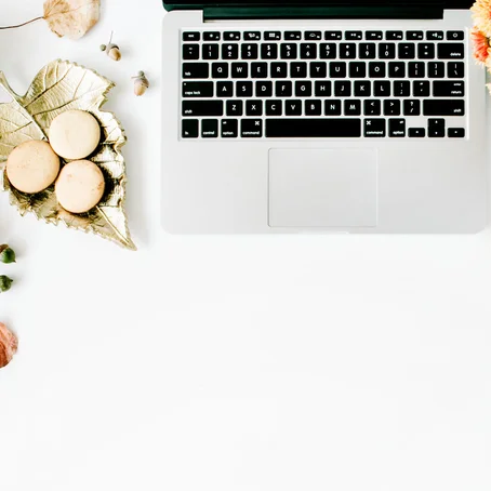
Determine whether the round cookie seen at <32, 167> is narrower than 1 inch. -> No
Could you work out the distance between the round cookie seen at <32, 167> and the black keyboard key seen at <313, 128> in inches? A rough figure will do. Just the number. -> 11
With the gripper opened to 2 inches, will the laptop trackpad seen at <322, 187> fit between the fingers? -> No
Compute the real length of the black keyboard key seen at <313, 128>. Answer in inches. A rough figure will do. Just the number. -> 4
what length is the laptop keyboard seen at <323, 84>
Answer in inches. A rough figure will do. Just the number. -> 11
